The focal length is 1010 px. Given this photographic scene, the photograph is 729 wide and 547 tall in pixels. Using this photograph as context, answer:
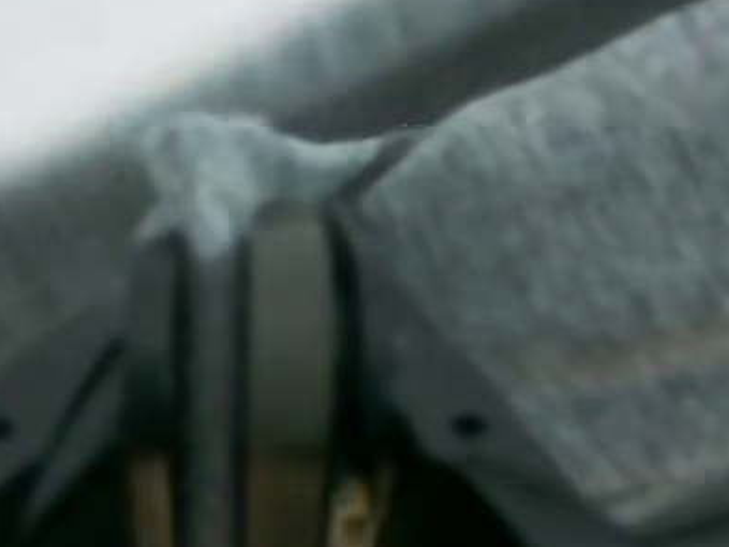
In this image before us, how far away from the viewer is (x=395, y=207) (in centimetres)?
13.3

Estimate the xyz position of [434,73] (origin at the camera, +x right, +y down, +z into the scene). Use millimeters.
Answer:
(9, -29, 150)

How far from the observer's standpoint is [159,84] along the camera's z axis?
6.08 inches

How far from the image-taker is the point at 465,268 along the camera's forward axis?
0.135 m

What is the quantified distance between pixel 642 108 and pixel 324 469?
0.223 feet

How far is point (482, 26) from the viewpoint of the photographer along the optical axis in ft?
0.487

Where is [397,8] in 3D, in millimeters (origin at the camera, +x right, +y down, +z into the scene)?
(4, -38, 149)

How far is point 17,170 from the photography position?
0.160 metres

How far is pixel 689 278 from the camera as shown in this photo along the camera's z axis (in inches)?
5.35

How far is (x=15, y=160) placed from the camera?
0.160m

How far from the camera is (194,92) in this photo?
154mm

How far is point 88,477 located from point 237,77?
0.085m

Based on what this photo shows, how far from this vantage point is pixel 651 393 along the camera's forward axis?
0.141 meters

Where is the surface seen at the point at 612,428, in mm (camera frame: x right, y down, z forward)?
(33, 22, 143)
